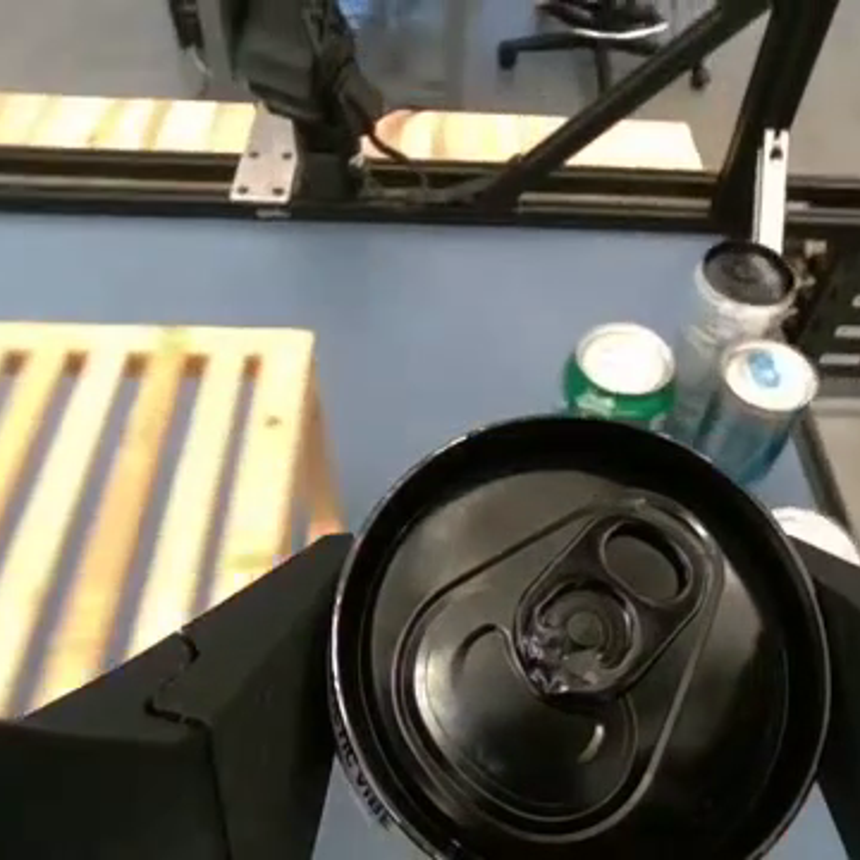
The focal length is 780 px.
1. If the camera had to face the pull-tab lid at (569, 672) squarely, which way would it rotate, left or right?
A. left B. right
B
2. Would the left arm have the shorter reach to the pull-tab lid, if arms stood at the photo's left and right edges?
A. yes B. no
B
